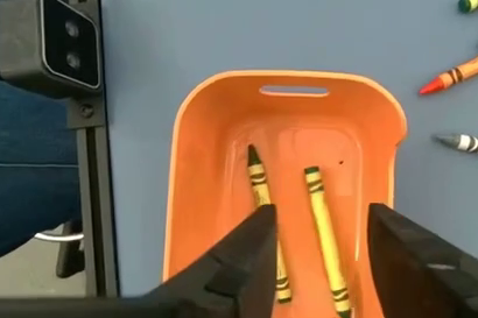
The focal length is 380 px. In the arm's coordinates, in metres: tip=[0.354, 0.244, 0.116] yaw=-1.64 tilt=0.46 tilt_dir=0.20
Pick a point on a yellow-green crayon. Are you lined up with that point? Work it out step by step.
Yellow-green crayon: at (329, 249)
Going straight down, the gripper lands at: (334, 209)
Offset right in the picture: about -0.002 m
Offset up in the picture: about -0.022 m
Picture right, in the arm's axes = (cos(yaw), sin(yaw)) = (cos(-1.64), sin(-1.64)) = (-0.069, -0.998)
Picture up, in the arm's axes = (-sin(yaw), cos(yaw)) = (0.998, -0.069)
Move = offset right * picture right + offset up * picture up = -0.002 * (-0.069, -0.998) + (-0.022) * (0.998, -0.069) = (-0.022, 0.004) m
New position = tip + move = (0.354, 0.244) + (-0.022, 0.004) = (0.332, 0.248) m
Length of the move = sqrt((-0.022)^2 + 0.004^2) = 0.022 m
Lined up (within 0.02 m)? 0.022 >= 0.02, so no
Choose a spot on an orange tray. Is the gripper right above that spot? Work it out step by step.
Orange tray: at (334, 129)
Going straight down, the gripper lands at: (334, 209)
Offset right in the picture: about 0.000 m
Offset up in the picture: about 0.046 m
Picture right, in the arm's axes = (cos(yaw), sin(yaw)) = (cos(-1.64), sin(-1.64)) = (-0.069, -0.998)
Picture up, in the arm's axes = (-sin(yaw), cos(yaw)) = (0.998, -0.069)
Move = offset right * picture right + offset up * picture up = 0.000 * (-0.069, -0.998) + 0.046 * (0.998, -0.069) = (0.046, -0.003) m
New position = tip + move = (0.354, 0.244) + (0.046, -0.003) = (0.400, 0.241) m
Length of the move = sqrt(0.046^2 + (-0.003)^2) = 0.046 m
Lined up (within 0.02 m)? 0.046 >= 0.02, so no
